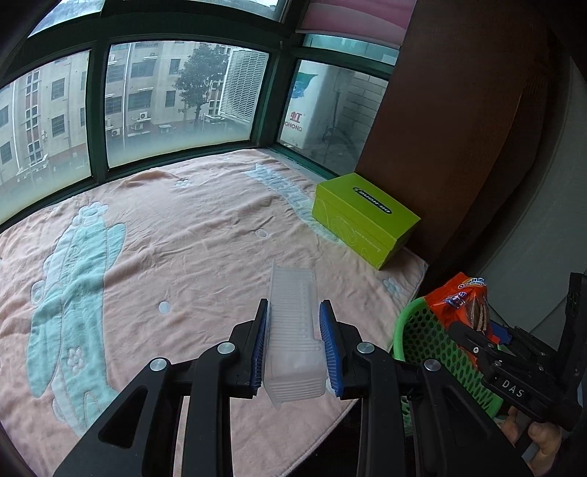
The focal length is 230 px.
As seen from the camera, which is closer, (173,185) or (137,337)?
(137,337)

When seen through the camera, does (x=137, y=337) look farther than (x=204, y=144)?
No

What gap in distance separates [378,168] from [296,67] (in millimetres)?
550

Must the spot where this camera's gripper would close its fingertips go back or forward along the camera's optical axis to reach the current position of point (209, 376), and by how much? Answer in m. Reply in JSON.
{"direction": "back", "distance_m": 0.070}

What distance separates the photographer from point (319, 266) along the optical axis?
16.06 inches

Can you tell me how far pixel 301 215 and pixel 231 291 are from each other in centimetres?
26.5

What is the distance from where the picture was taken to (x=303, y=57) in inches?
23.28

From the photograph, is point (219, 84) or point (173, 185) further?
point (219, 84)

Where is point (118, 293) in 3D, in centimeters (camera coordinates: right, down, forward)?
(-26.3, 6.6, 26.2)

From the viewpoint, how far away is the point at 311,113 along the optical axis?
3.004 feet

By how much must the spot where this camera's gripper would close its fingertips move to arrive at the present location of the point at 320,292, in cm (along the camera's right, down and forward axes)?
(4.6, 3.5, 23.4)

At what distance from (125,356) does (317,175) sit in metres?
0.721

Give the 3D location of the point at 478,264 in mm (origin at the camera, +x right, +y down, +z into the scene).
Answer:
(661, 50, 601)

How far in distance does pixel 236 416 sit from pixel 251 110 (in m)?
0.906

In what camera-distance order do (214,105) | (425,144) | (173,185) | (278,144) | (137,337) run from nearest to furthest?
(137,337), (425,144), (173,185), (214,105), (278,144)

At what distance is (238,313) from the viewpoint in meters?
0.302

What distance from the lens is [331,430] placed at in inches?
7.99

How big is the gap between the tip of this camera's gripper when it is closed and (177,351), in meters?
0.201

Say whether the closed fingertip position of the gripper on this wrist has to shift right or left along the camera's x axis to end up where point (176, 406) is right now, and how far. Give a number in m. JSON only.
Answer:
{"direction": "left", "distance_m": 0.041}

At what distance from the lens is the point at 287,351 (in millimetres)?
95

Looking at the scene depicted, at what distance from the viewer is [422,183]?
0.443m

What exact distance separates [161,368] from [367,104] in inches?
52.70

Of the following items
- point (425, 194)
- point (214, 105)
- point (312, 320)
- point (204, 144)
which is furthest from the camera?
point (204, 144)

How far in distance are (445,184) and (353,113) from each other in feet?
2.935

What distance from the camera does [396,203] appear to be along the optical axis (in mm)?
468

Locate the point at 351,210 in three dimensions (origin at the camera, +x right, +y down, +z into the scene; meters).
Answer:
(0.116, -0.078, 0.431)

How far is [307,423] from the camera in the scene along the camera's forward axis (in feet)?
0.678
